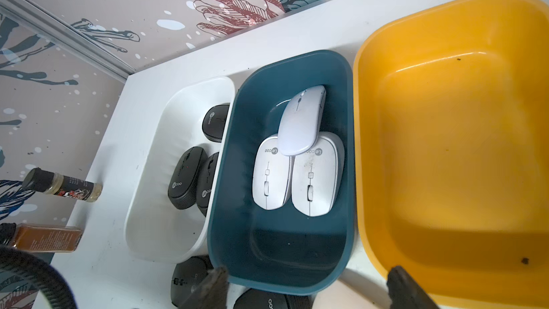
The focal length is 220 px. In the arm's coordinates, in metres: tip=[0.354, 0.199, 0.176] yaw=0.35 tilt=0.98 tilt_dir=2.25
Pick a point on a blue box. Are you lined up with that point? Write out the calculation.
Blue box: pixel (283, 247)
Going straight down, the gripper lands at: (378, 270)
Gap right in the picture ≈ -0.108 m
Gap up in the picture ≈ 0.021 m
Picture right, in the arm's axes = (cos(yaw), sin(yaw)) = (cos(0.35), sin(0.35)) = (0.939, 0.343)
Picture up, in the arm's axes = (-sin(yaw), cos(yaw)) = (-0.343, 0.939)
Move = gap right · picture right + gap up · picture up = -0.108 · (0.939, 0.343) + 0.021 · (-0.343, 0.939) = (-0.109, -0.017) m
New position = tip + move = (0.354, 0.199) + (-0.109, -0.017) = (0.245, 0.182) m
Distance to move = √((-0.109)² + (-0.017)²) = 0.110 m
Lined up (within 0.02 m)? 0.110 ≥ 0.02, so no
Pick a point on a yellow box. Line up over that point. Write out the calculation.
Yellow box: pixel (474, 160)
Going straight down, the gripper lands at: (378, 270)
Gap right in the picture ≈ 0.105 m
Gap up in the picture ≈ 0.094 m
Picture right, in the arm's axes = (cos(yaw), sin(yaw)) = (cos(0.35), sin(0.35)) = (0.939, 0.343)
Picture up, in the arm's axes = (-sin(yaw), cos(yaw)) = (-0.343, 0.939)
Move = gap right · picture right + gap up · picture up = 0.105 · (0.939, 0.343) + 0.094 · (-0.343, 0.939) = (0.066, 0.124) m
New position = tip + move = (0.354, 0.199) + (0.066, 0.124) = (0.420, 0.323) m
Distance to move = √(0.066² + 0.124²) = 0.140 m
Lined up to begin with (within 0.02 m)? 0.140 ≥ 0.02, so no
